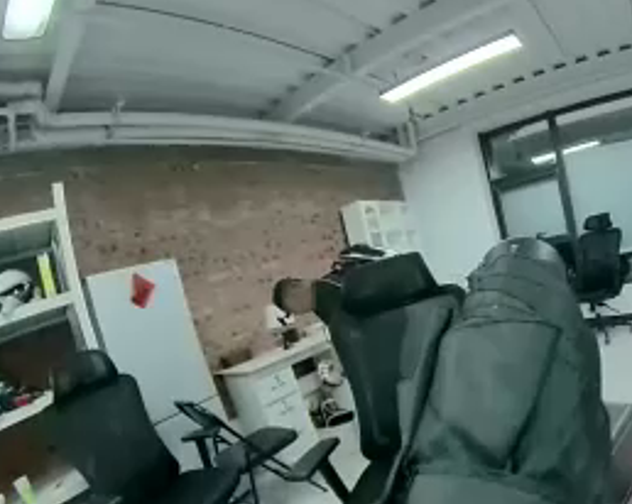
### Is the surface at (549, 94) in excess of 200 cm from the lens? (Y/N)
Y

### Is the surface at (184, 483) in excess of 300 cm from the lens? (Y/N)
N

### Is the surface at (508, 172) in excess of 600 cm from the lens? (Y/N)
N

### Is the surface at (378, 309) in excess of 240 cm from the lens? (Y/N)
N

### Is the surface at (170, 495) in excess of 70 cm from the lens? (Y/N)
Y

